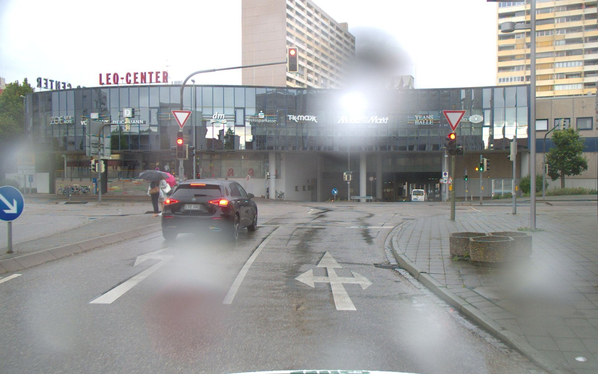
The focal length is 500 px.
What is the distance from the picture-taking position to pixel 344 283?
24.9 feet

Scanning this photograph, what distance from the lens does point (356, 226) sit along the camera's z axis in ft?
52.9

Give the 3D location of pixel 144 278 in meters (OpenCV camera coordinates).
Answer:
(-2.38, 1.35, 7.54)

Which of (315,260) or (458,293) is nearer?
(458,293)

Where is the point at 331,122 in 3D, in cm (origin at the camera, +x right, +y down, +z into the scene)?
(322, -686, 5941)

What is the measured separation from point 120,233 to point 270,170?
49.0 meters

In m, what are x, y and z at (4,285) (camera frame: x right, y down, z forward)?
(-4.07, 1.31, 6.84)

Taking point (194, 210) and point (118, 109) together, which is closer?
point (194, 210)

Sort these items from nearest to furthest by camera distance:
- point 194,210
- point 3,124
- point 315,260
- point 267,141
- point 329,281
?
point 329,281 → point 315,260 → point 194,210 → point 267,141 → point 3,124

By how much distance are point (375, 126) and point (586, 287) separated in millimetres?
53553

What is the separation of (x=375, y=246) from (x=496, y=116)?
5094 centimetres

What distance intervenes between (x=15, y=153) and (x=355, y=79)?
1894 inches

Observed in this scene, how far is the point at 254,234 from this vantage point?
13.7 m

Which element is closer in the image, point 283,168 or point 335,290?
point 335,290

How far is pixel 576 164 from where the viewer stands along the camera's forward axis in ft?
186

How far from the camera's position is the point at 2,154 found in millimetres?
69429

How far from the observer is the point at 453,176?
66.5m

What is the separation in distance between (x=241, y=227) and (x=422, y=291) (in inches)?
235

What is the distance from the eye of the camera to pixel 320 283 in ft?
24.5

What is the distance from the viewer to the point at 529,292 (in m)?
6.76

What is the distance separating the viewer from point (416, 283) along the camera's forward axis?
7.88m

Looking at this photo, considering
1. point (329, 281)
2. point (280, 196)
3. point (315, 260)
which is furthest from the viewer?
point (280, 196)

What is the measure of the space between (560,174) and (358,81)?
26355mm
